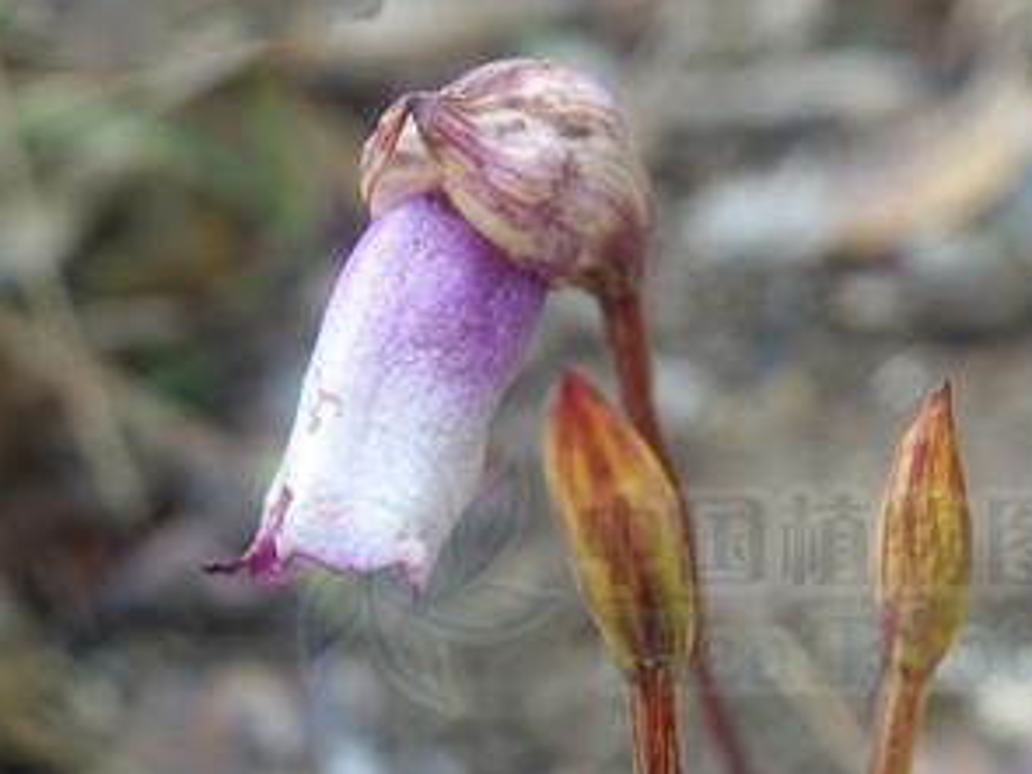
Relative to the camera, pixel (516, 709) sits at a depth of 484 millimeters.
Of the flower lip seen at (397, 401) and pixel (222, 768), the one in front from the camera's view is the flower lip seen at (397, 401).
The vector from pixel (767, 656) to the flower lip seen at (397, 401) has a length of 222 millimeters.
The z-distance from the camera to pixel (1009, 663) is 492 millimeters.
The range from the camera to pixel (767, 656) is 492 millimeters.
Pixel (516, 709) lies at a distance from pixel (1009, 663) of about 67 millimeters.
